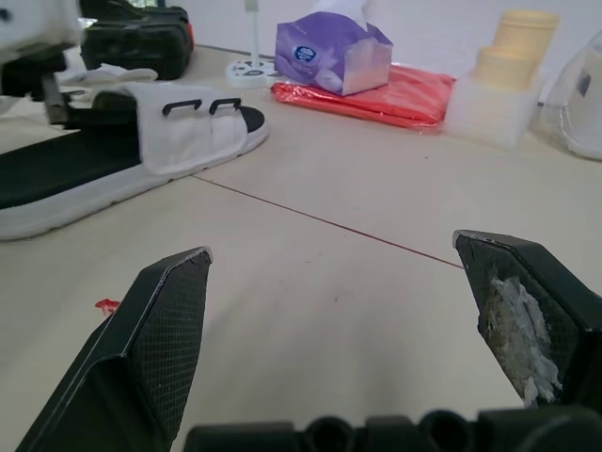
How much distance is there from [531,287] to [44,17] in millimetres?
239

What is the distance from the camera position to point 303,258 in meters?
0.227

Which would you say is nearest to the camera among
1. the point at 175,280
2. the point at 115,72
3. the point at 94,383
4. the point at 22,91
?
the point at 94,383

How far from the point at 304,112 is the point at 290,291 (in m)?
0.295

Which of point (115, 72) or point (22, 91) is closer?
point (22, 91)

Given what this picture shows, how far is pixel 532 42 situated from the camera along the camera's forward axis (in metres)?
0.343

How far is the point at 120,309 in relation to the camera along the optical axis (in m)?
0.067

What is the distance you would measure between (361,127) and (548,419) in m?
0.399

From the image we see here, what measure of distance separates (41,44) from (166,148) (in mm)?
96

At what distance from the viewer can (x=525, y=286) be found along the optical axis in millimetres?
69

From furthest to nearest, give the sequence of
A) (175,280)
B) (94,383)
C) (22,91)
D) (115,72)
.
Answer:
1. (115,72)
2. (22,91)
3. (175,280)
4. (94,383)

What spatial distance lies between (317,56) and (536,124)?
282 millimetres

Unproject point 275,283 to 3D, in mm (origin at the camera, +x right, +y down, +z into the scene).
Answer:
(-14, 30, 208)

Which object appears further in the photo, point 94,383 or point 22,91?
point 22,91

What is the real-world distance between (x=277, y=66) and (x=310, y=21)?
0.219ft

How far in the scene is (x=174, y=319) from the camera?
7.6 cm

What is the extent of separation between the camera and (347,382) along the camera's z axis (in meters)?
0.162

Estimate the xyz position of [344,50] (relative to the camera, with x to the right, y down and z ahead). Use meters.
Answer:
(0.048, -0.197, 0.397)

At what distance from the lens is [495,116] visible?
36.1cm

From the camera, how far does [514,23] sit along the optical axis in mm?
343

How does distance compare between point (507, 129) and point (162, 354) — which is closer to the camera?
point (162, 354)

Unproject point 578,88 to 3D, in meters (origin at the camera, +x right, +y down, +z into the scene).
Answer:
(0.269, -0.139, 0.350)

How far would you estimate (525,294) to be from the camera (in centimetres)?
6.9
